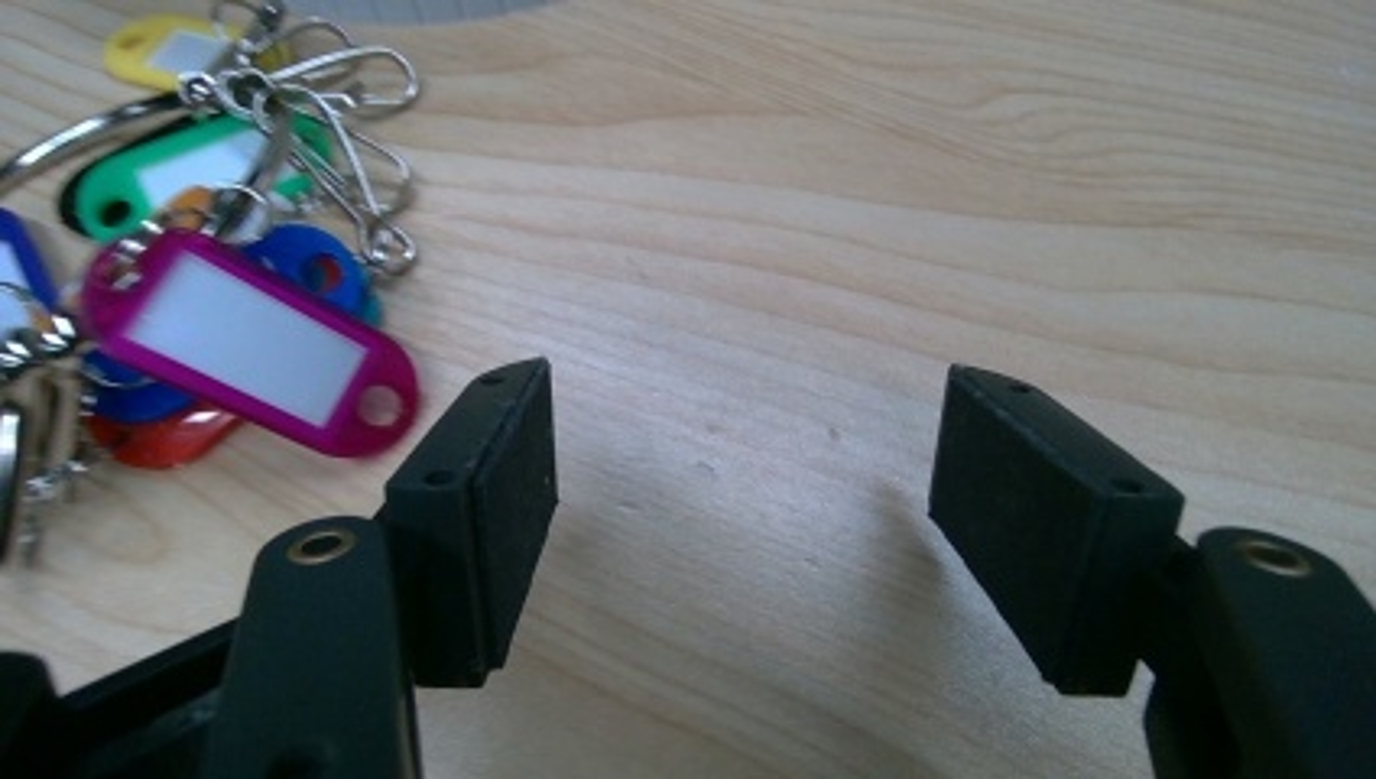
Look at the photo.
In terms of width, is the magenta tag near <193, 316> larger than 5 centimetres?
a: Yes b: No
b
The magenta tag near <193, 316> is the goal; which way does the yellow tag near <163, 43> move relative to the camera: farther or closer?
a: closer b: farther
a
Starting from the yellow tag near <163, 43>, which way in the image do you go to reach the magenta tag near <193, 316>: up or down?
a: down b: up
a
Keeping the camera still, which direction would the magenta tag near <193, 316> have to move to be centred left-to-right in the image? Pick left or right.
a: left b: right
b
